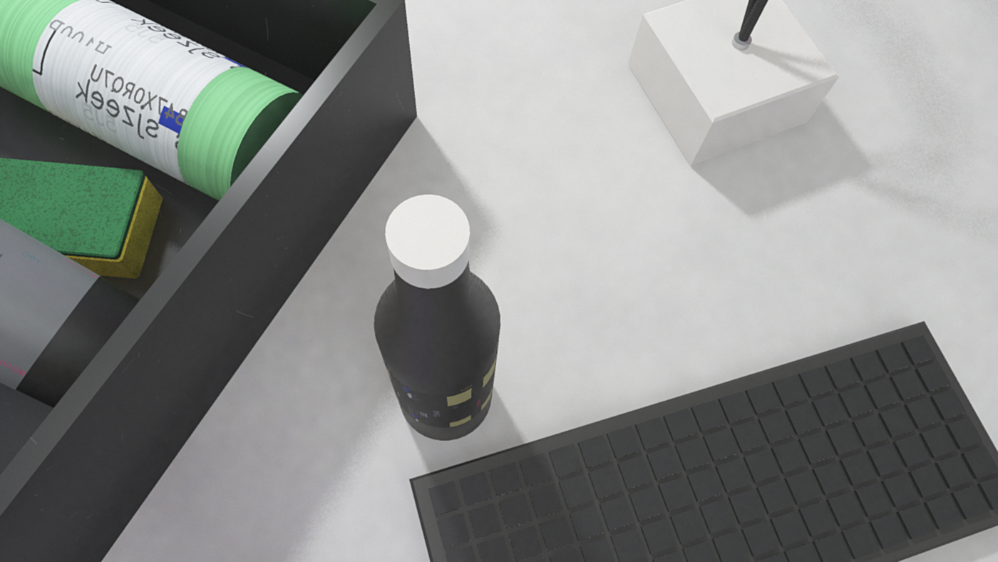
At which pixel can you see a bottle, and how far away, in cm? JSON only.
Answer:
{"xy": [437, 321], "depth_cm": 30.1}

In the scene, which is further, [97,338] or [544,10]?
[544,10]

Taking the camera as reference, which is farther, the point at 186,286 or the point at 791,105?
the point at 791,105

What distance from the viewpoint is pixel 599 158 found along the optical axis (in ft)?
1.799

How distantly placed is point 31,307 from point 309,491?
18.4 centimetres

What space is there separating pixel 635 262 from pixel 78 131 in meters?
0.417

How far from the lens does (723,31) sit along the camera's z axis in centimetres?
52.7

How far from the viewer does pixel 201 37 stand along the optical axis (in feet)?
1.884

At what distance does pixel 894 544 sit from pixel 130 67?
546 mm

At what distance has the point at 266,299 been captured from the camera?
464 mm

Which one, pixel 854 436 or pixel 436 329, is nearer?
pixel 436 329

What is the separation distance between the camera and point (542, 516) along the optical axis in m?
0.429

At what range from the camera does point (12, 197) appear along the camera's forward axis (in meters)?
0.472

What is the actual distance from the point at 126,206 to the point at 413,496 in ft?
0.860

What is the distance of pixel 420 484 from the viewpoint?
43.6cm

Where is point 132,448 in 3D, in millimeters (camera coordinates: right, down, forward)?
(-200, 92, 399)

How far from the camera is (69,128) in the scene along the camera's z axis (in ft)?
1.761

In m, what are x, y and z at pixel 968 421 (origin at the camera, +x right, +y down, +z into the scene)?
(0.297, 0.089, 0.462)
